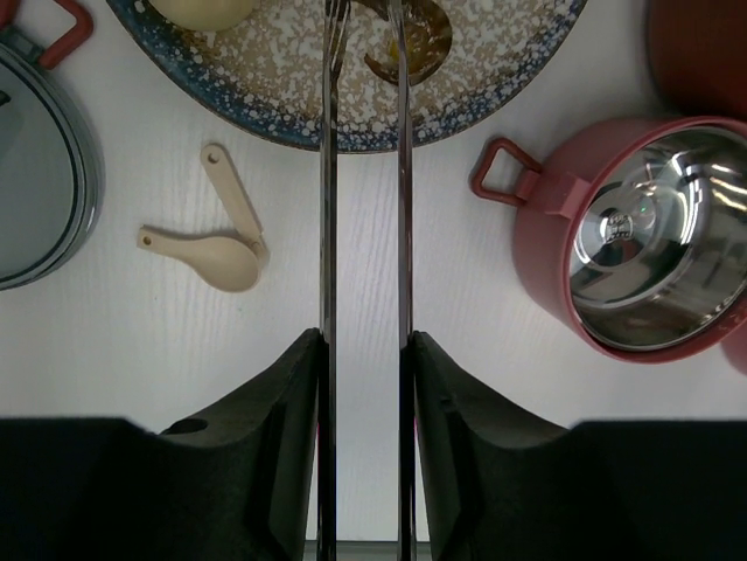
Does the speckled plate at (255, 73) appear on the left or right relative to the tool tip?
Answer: Left
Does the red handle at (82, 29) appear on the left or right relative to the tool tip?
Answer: Left
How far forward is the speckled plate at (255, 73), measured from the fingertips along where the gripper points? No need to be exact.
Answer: 0.16 meters
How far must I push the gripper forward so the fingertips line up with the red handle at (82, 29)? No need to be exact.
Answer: 0.16 meters
